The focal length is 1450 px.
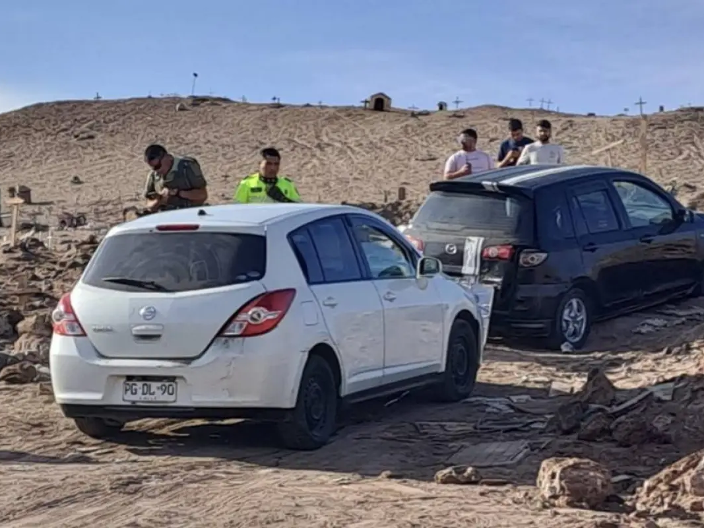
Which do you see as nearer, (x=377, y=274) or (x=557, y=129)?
(x=377, y=274)

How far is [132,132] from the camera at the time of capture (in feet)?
164

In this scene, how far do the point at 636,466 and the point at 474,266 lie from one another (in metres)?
5.15

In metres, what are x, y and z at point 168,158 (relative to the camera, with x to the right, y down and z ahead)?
(-1.69, -0.97, 13.44)

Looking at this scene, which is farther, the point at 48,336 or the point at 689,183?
the point at 689,183

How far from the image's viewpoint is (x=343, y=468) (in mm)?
8610

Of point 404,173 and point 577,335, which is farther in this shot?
point 404,173

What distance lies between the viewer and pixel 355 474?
27.6 feet

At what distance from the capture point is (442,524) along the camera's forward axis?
707cm

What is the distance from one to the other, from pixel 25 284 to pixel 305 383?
28.8ft

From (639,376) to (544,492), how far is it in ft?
14.5

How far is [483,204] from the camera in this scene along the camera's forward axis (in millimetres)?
13517

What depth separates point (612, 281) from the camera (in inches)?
552

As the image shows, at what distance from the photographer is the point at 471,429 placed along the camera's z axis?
986 cm

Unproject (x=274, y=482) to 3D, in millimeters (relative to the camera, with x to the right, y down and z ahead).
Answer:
(-434, 1215, 8104)

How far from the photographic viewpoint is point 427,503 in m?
7.49

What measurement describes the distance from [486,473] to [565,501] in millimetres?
1091

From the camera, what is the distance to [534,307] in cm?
1319

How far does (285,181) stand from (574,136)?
29.2 metres

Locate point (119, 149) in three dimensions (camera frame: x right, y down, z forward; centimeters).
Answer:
(-748, -369, 4688)

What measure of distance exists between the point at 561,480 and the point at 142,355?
9.38 feet

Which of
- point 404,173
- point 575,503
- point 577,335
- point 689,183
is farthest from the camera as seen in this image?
point 404,173

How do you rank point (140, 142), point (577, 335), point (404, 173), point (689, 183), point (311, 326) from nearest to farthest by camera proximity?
1. point (311, 326)
2. point (577, 335)
3. point (689, 183)
4. point (404, 173)
5. point (140, 142)
